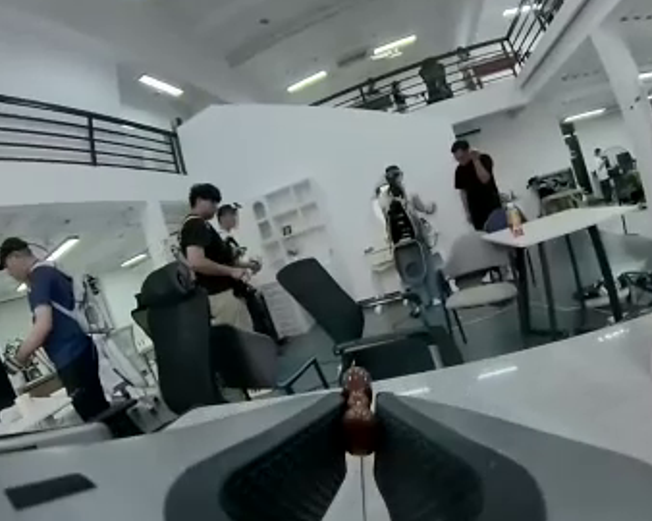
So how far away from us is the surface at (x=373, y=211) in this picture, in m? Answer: Maybe 3.477m.
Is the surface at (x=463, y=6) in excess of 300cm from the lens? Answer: yep
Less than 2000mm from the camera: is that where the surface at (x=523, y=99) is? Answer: nope
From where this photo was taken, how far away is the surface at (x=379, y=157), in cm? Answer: Looks like 337.1cm.
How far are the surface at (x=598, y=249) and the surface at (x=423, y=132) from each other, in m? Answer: Somewhere around 2.584m.
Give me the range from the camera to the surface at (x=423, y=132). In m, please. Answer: 3.196m.
